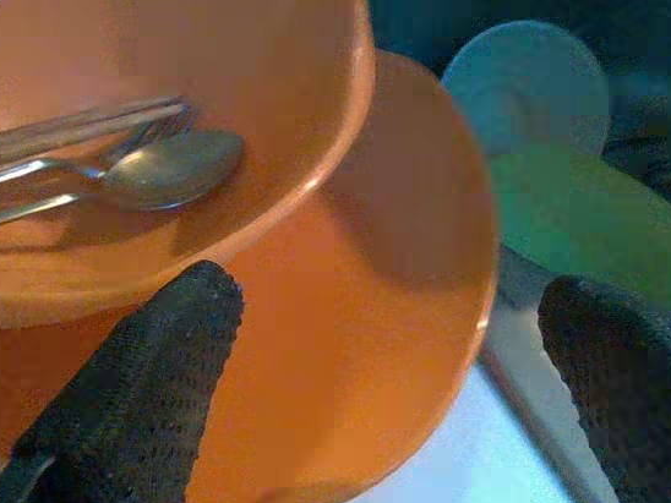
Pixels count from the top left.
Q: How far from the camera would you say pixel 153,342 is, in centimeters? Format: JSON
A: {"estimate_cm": 6.9}
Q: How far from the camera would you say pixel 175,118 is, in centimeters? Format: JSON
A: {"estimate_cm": 19.9}
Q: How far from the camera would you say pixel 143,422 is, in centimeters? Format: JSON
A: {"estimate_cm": 6.3}
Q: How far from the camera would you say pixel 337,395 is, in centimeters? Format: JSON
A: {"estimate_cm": 15.3}
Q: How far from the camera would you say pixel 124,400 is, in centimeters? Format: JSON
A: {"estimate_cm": 6.0}
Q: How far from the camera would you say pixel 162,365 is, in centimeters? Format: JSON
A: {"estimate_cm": 6.8}
